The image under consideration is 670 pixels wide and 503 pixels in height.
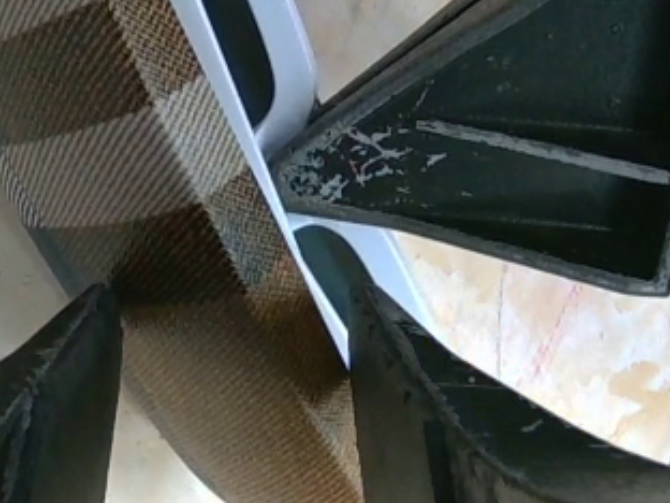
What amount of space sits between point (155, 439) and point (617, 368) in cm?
18.5

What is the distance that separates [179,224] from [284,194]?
53 millimetres

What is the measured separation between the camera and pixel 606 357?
1.045 ft

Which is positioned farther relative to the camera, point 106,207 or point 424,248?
point 424,248

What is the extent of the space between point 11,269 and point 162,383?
59mm

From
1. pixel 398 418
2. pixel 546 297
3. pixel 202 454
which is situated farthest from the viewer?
pixel 546 297

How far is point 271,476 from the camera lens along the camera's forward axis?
0.148m

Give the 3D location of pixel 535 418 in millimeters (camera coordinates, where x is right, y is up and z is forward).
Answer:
(21, -17, 93)

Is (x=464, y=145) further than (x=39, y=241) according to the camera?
Yes

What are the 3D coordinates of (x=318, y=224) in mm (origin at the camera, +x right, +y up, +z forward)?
(-4, 6, 190)

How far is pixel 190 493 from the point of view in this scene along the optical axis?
0.217 meters

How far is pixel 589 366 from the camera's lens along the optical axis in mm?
313

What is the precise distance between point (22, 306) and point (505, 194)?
0.108 meters

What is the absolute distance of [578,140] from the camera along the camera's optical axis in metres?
0.160

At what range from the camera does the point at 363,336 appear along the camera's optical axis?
13.4 cm

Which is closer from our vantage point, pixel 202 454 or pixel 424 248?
pixel 202 454

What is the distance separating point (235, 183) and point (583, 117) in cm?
7.1

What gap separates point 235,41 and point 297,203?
3.8 centimetres

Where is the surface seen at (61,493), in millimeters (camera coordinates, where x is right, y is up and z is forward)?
(-33, -29, 99)

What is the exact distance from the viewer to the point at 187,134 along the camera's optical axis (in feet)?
0.401

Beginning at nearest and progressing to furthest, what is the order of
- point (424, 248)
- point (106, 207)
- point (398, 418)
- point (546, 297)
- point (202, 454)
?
point (398, 418)
point (106, 207)
point (202, 454)
point (424, 248)
point (546, 297)

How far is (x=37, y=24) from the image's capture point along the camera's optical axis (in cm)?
11.9

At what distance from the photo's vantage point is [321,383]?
0.464 feet
